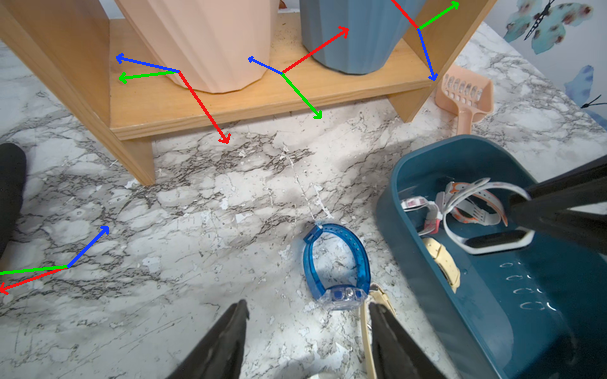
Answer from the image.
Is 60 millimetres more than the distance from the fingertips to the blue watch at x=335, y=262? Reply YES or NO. NO
